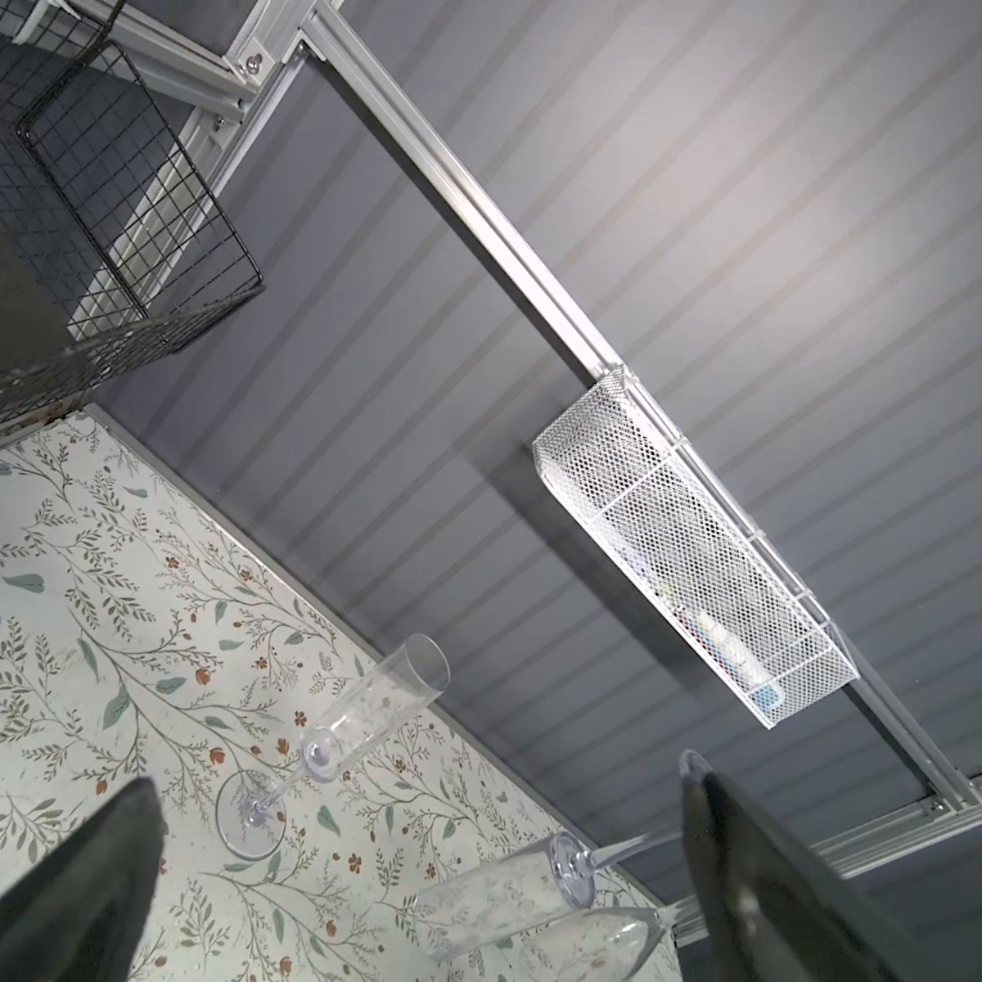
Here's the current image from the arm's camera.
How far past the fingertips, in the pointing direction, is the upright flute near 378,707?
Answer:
0.235m.
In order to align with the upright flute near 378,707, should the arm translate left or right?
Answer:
Left.
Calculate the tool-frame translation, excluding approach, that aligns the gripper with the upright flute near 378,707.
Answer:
Left 0.031m, then down 0.227m.
